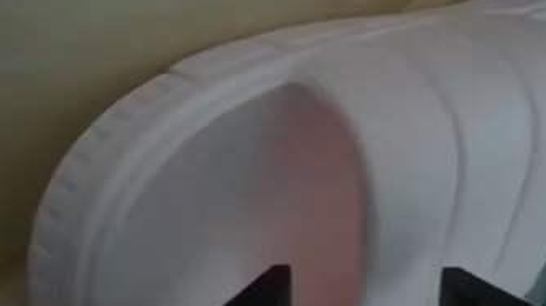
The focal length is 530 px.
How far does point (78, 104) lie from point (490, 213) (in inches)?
3.76

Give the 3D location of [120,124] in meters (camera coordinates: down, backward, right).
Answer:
(-0.005, -0.094, -0.026)

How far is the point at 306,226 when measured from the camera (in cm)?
12.1

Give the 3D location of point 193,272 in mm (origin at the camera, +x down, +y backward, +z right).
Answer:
(26, -116, -17)

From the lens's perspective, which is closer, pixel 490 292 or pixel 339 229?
pixel 490 292

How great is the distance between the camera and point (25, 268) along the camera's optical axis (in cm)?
10.7

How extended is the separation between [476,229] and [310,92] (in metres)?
0.056

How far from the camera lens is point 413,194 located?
105 mm

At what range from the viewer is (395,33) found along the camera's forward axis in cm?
12.3

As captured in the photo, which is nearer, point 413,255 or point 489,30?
point 413,255

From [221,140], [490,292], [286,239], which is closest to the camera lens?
[490,292]

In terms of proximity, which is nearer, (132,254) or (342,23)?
(132,254)

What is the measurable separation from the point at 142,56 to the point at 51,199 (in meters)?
0.034

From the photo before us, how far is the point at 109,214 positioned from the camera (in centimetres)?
8.8

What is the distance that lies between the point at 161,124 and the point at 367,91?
0.131 feet

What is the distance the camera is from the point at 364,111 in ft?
0.331

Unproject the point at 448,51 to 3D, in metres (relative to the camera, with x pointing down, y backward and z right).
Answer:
(-0.023, -0.121, 0.040)

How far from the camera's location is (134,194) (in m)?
0.090

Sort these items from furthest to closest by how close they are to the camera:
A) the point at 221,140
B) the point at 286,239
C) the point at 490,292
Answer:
1. the point at 286,239
2. the point at 221,140
3. the point at 490,292

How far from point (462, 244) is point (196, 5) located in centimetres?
8.1

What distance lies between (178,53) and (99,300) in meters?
0.052

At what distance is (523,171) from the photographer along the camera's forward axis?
129mm

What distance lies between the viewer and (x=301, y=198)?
0.119 m
